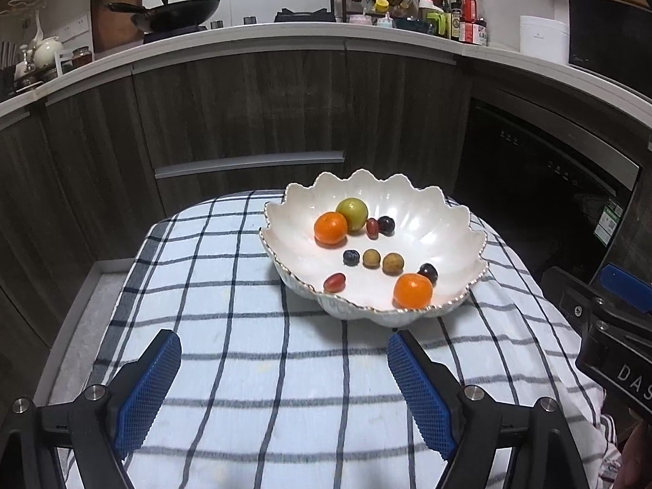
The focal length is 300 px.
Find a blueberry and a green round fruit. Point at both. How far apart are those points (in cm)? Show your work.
Blueberry: pixel (350, 256), depth ≈ 36.0 cm
Green round fruit: pixel (352, 212), depth ≈ 39.4 cm
Offset across the image ≈ 6.1 cm
Depth offset = 39.4 − 36.0 = 3.4 cm
Total distance = √(offset across the image² + depth offset²) = √(6.1² + 3.4²) = 7.0 cm
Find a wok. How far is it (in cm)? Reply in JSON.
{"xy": [177, 13], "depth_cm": 65.7}
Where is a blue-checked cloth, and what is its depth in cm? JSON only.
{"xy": [239, 406], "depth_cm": 23.6}
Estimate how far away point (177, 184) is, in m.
0.858
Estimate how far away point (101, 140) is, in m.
0.729
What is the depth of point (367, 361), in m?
0.267
